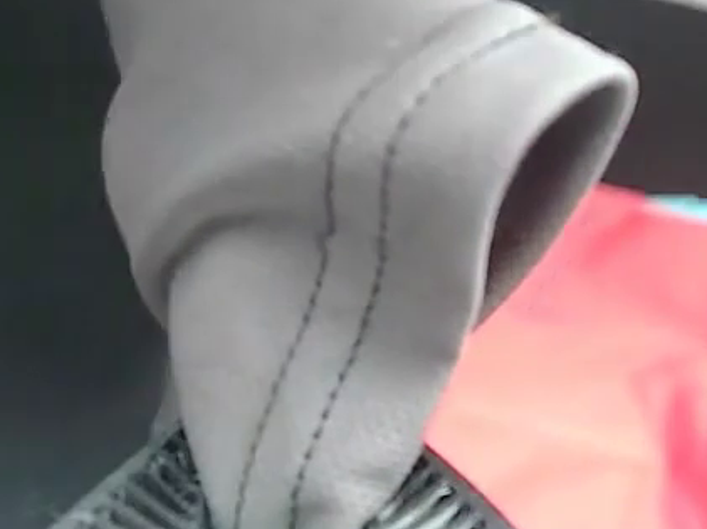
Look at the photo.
what is distance of point column 539, row 348 to the camera
I need it in cm. Answer: 31.0 cm
what is distance of the red shirt at column 642, row 390 to the camera
I need it in cm. Answer: 31.3 cm
what is distance of point column 395, row 487 to the camera
I need it in cm. Answer: 12.3 cm
